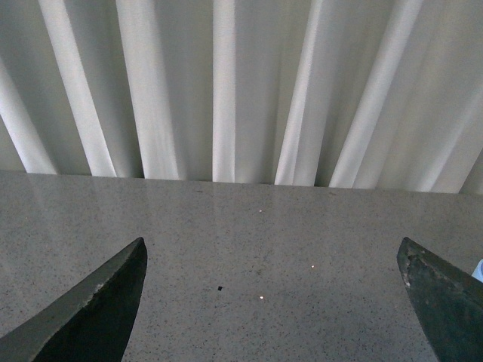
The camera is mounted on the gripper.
I'm the arm. In my wrist camera, how far is the blue cup @ (x=478, y=271) above or below where I'm pointing in mm? Answer in JSON. Use signs: + is down.
Answer:
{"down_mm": 189}
Does the blue cup @ (x=478, y=271) lie on the left-hand or right-hand side of the gripper? Answer in JSON.
Answer:
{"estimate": "right"}
